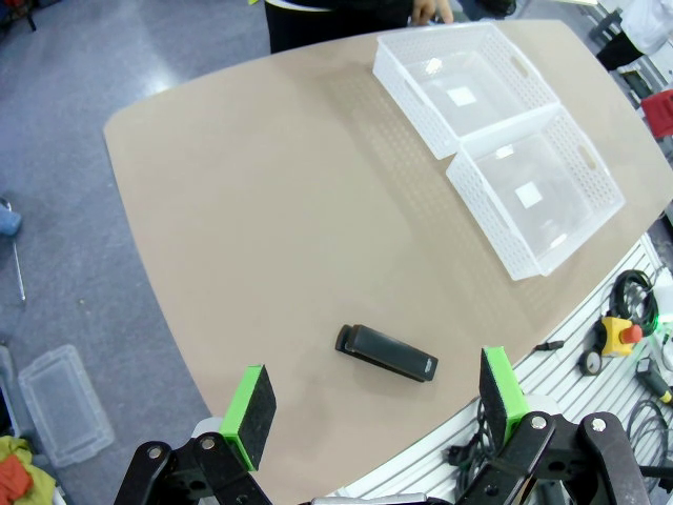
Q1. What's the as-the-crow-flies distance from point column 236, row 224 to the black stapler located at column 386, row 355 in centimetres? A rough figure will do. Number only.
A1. 24

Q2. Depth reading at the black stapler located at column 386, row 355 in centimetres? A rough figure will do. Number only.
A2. 41

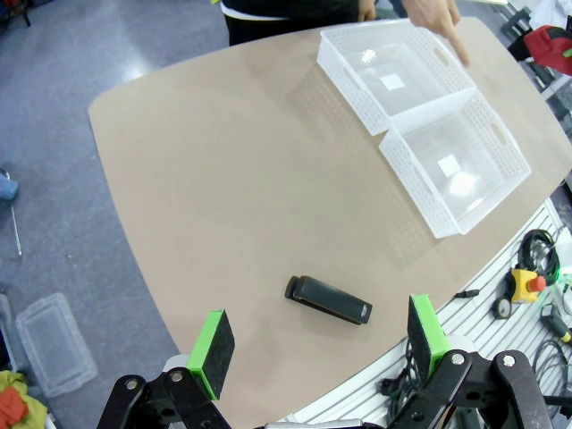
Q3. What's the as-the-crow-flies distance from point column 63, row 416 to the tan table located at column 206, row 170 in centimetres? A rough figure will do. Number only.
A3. 139

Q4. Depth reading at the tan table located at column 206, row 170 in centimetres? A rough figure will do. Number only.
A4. 48

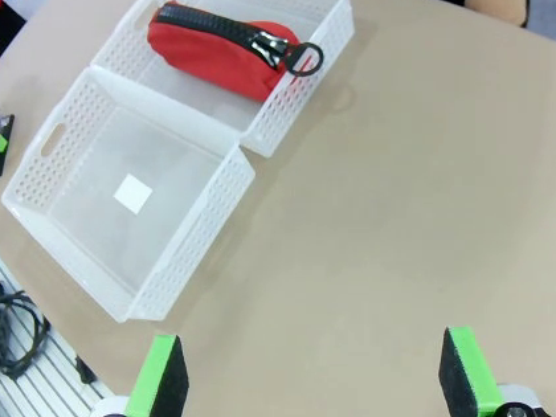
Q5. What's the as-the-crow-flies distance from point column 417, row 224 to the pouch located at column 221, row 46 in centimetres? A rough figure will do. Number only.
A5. 28

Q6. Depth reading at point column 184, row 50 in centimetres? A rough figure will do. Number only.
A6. 56

